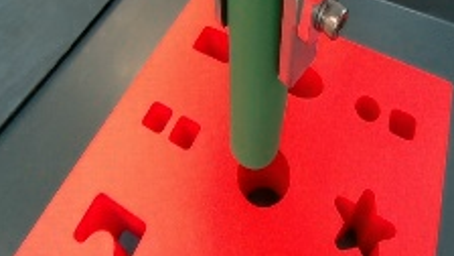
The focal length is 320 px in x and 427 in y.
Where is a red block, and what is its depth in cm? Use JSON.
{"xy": [157, 244], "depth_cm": 19.0}
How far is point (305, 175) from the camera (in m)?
0.208
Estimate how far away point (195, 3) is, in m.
0.294
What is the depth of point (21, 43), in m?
0.312
